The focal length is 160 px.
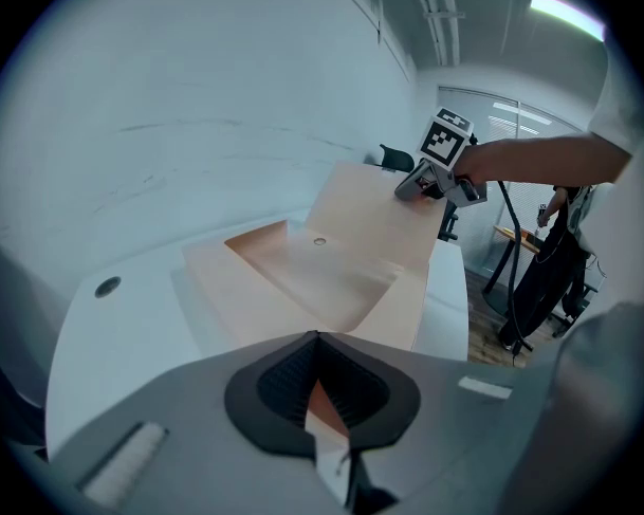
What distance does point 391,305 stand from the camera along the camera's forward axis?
14.5 cm

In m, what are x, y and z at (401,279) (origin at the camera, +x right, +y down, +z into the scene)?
(0.098, 0.028, 0.185)

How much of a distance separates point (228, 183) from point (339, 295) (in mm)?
449

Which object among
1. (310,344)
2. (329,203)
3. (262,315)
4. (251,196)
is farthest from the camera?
(251,196)

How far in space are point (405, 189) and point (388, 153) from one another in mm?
837

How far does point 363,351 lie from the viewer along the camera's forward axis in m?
0.081

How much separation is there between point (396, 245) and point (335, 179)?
24.2cm

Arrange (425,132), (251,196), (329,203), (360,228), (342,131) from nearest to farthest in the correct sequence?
1. (425,132)
2. (360,228)
3. (329,203)
4. (251,196)
5. (342,131)

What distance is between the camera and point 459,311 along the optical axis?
0.201 metres

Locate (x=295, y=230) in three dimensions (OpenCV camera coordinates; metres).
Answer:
(-0.072, -0.075, 0.425)

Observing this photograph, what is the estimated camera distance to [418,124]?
1674 mm

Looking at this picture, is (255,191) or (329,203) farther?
(255,191)

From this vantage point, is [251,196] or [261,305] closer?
[261,305]

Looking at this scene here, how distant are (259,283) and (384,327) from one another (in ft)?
0.403

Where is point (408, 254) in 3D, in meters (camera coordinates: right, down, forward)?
(0.168, -0.006, 0.287)

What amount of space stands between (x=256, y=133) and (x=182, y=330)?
0.547 m

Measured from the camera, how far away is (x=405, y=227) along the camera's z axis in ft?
1.011

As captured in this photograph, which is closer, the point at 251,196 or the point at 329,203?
the point at 329,203

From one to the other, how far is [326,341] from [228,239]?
23.3 cm

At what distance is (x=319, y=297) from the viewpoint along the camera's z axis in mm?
224

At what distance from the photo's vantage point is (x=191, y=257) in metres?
0.181

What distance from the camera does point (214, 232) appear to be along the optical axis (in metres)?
0.412

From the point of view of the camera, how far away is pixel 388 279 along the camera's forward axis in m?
0.265
